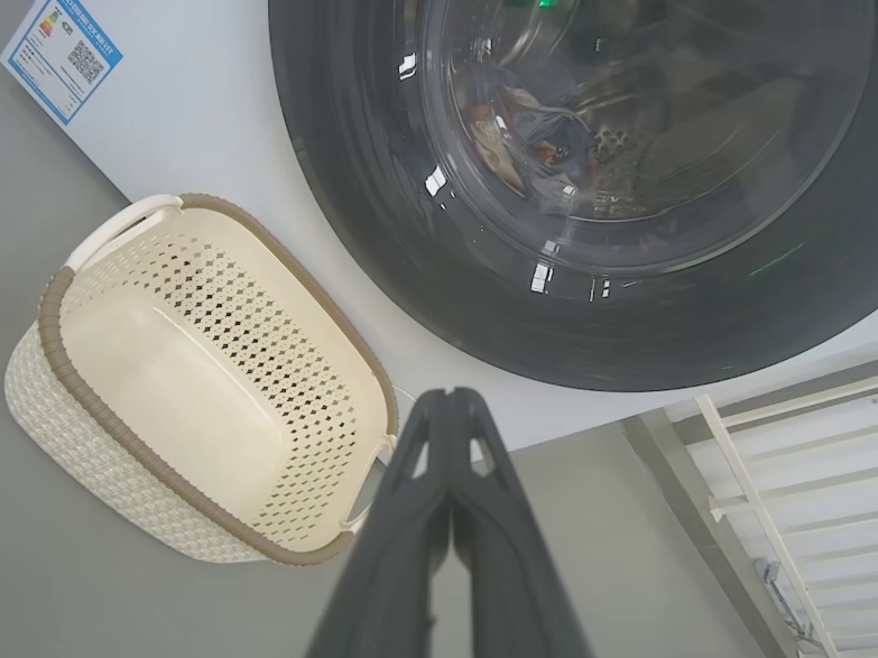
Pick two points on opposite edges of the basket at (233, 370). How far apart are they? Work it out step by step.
Physical size ≈ 23.9 cm
Edges: (114, 509), (312, 280)
Size in the image = √((312 − 114)² + (509 − 280)²) = 303 px
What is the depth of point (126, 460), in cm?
35.4
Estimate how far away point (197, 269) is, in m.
0.503
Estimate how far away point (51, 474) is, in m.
0.392
